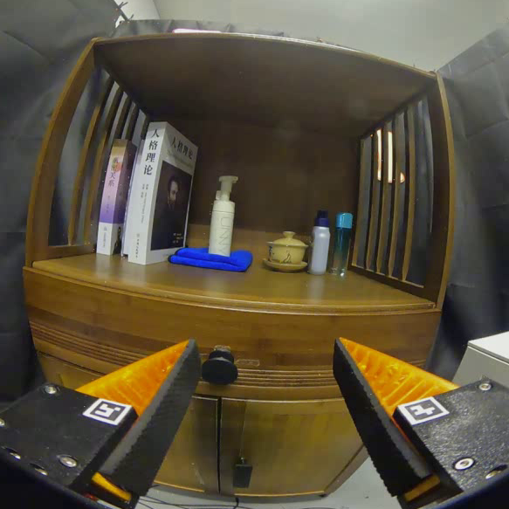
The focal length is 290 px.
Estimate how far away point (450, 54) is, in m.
1.132
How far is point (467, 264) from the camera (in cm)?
96.6
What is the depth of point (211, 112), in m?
0.587
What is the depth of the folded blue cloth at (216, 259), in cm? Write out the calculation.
Physical size ≈ 14.5 cm
Opposite edges: (170, 256), (251, 262)
Size in the image = √((251 − 170)² + (262 − 256)²) = 81 px
Depth = focal length × physical size / size in the image = 290 × 14.5 / 81 = 51.9 cm
